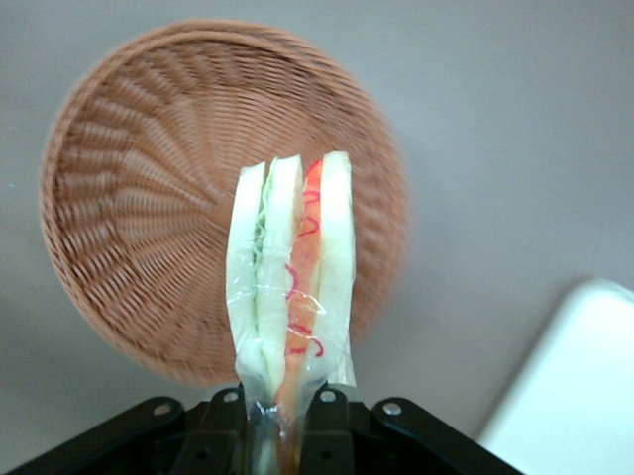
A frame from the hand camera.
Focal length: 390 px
camera distance difference the basket at 149,198 vs the wrapped wedge at 293,276: 20.5 cm
pixel 318,395/pixel 24,97 closer to camera: pixel 318,395
sensor-to-pixel 474,186 distance: 34.8 cm
estimated depth of pixel 336,228: 14.6 cm
camera distance pixel 599,212 minus pixel 231,63: 4.8 cm
depth to pixel 472,340: 37.5 cm
